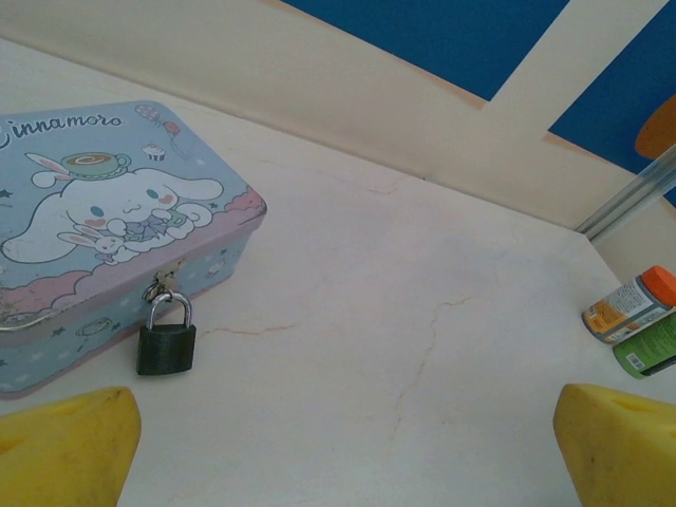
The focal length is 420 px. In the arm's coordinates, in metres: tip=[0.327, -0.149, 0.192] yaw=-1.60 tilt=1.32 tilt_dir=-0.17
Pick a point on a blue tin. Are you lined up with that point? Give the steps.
Blue tin: at (96, 212)
Spot straight below the gripper: below the image
Error right in the image: about -0.098 m
Error up in the image: about 0.135 m
Image right, in the arm's axes = (cos(yaw), sin(yaw)) = (cos(-1.60), sin(-1.60)) = (-0.029, -1.000)
Image up, in the arm's axes = (-sin(yaw), cos(yaw)) = (1.000, -0.029)
Move = error right * image right + error up * image up = -0.098 * (-0.029, -1.000) + 0.135 * (1.000, -0.029) = (0.138, 0.094) m
New position = tip + move = (0.327, -0.149) + (0.138, 0.094) = (0.465, -0.055) m
Length of the move = sqrt(0.138^2 + 0.094^2) = 0.167 m
Lined up (within 0.02 m)? 0.167 >= 0.02, so no
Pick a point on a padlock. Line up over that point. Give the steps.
Padlock: at (165, 346)
Spot straight below the gripper: below the image
Error right in the image: about -0.038 m
Error up in the image: about 0.100 m
Image right, in the arm's axes = (cos(yaw), sin(yaw)) = (cos(-1.60), sin(-1.60)) = (-0.029, -1.000)
Image up, in the arm's axes = (-sin(yaw), cos(yaw)) = (1.000, -0.029)
Move = error right * image right + error up * image up = -0.038 * (-0.029, -1.000) + 0.100 * (1.000, -0.029) = (0.101, 0.035) m
New position = tip + move = (0.327, -0.149) + (0.101, 0.035) = (0.428, -0.114) m
Length of the move = sqrt(0.101^2 + 0.035^2) = 0.107 m
Lined up before moving (within 0.02 m)? 0.107 >= 0.02, so no
